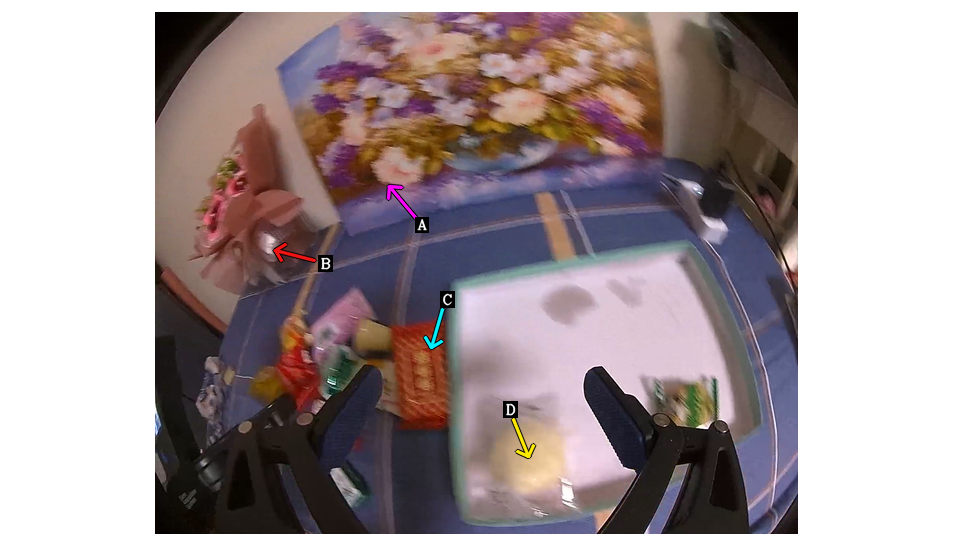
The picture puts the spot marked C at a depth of 24.6 centimetres.
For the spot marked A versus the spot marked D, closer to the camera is the spot marked D.
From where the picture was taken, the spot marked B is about 31.2 centimetres away.
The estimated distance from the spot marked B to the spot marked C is 33.8 centimetres.
